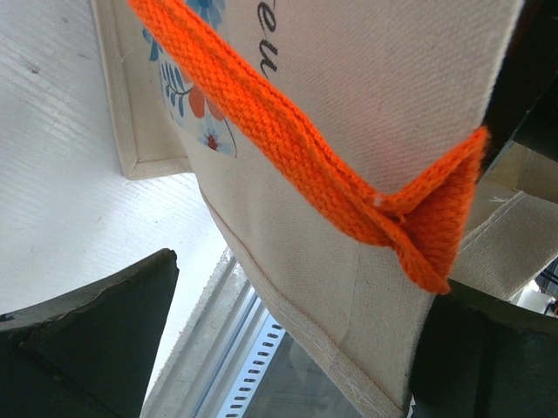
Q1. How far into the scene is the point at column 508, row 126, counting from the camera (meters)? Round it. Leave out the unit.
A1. 0.09

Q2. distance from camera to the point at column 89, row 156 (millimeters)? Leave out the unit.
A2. 229

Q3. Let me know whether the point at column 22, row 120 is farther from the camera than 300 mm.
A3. no

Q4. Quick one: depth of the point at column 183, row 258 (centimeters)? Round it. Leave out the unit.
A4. 29

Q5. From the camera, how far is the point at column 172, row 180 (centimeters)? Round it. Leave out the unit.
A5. 27

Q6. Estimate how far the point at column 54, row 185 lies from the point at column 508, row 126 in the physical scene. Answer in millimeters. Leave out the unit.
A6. 246

